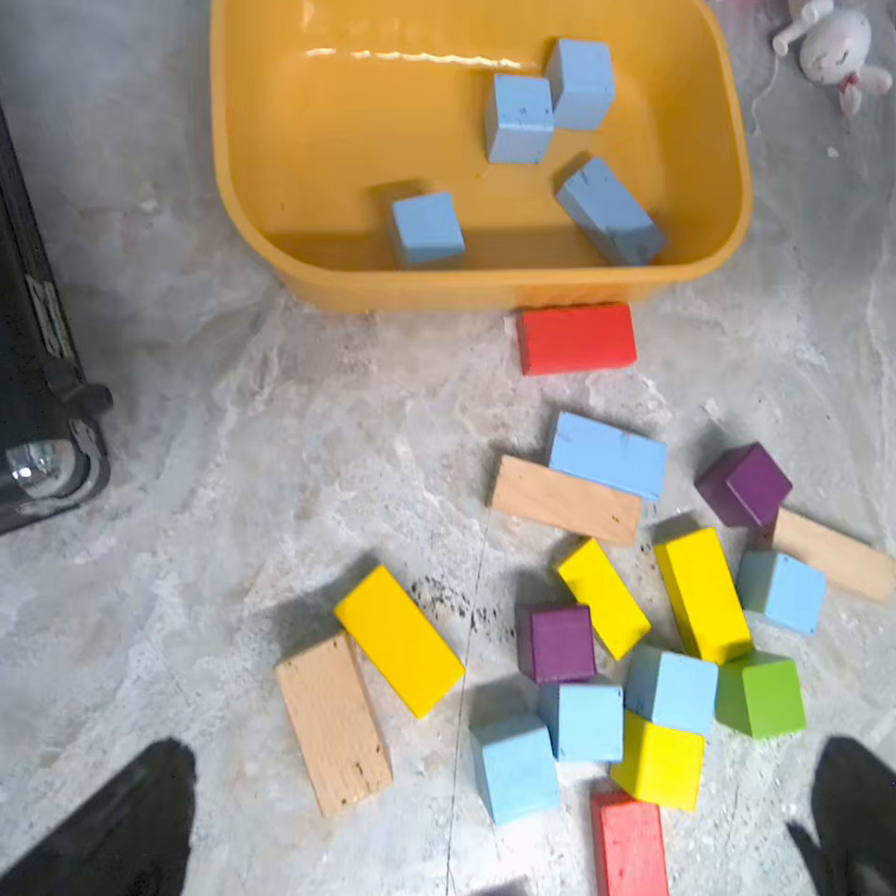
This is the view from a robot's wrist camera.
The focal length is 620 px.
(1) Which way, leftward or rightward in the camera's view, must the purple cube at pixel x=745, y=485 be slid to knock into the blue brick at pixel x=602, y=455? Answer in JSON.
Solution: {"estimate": "leftward"}
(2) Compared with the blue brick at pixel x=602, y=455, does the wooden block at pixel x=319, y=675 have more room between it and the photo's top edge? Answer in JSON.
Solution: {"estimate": "yes"}
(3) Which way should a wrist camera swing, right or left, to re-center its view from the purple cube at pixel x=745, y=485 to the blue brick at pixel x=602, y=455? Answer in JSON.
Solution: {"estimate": "left"}
